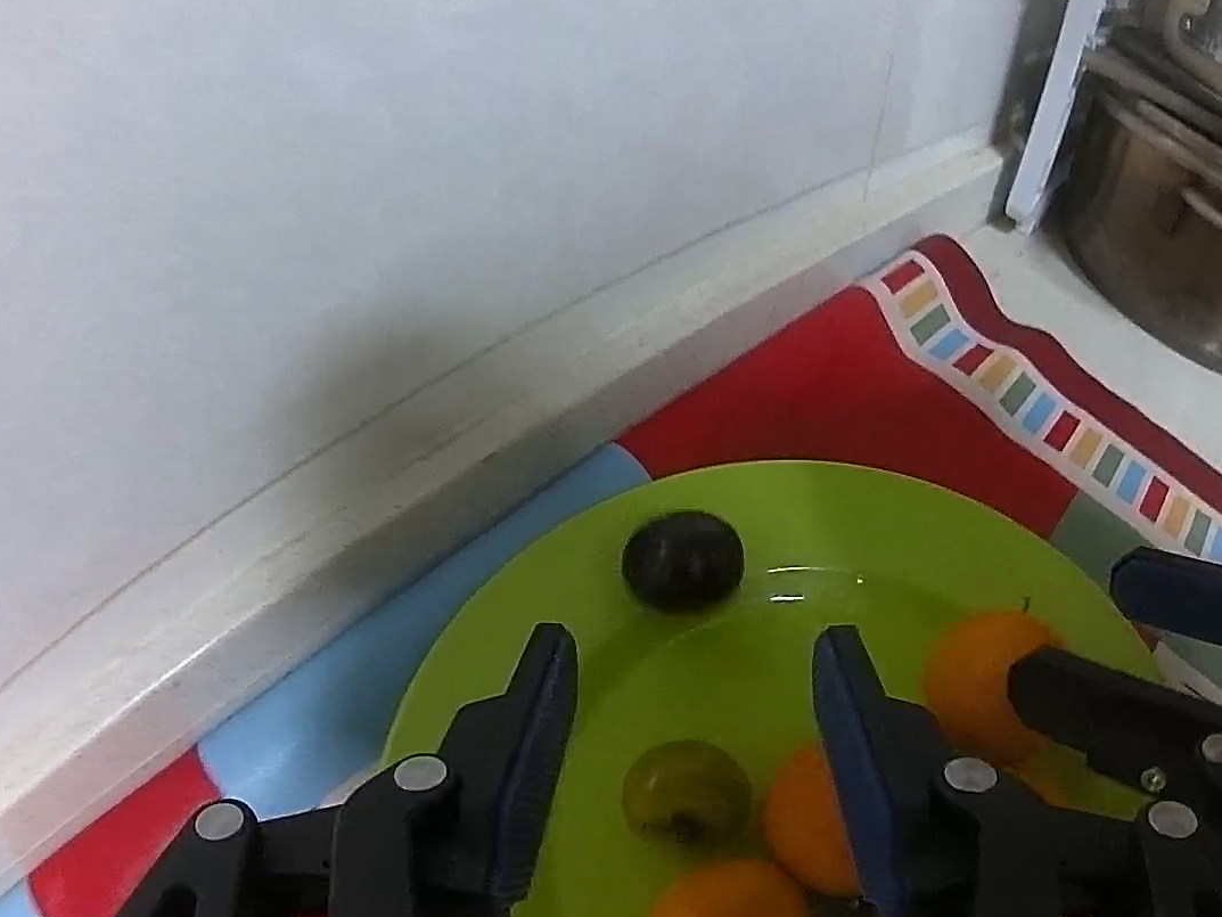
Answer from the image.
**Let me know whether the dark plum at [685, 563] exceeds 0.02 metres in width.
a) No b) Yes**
b

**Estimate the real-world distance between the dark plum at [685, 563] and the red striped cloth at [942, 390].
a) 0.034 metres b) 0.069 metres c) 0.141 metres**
c

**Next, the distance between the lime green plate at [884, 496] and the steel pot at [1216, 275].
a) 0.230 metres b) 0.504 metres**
a

